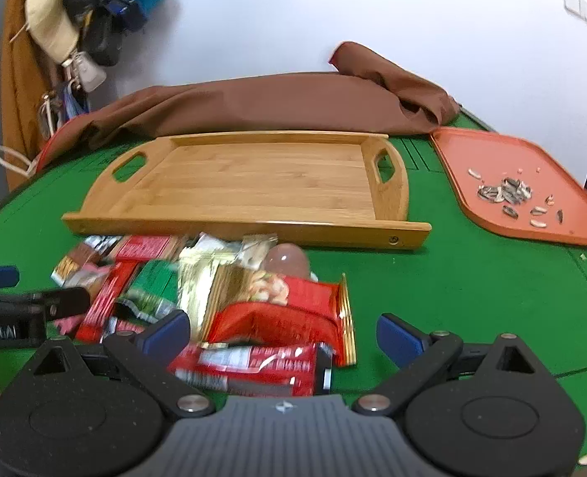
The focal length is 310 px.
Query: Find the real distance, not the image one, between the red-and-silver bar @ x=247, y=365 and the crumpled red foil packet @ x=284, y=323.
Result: 3.2 cm
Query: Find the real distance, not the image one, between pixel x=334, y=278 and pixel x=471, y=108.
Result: 103.0 cm
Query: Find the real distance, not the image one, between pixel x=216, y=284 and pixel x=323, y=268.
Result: 9.0 cm
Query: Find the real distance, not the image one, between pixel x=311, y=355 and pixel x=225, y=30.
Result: 109.9 cm
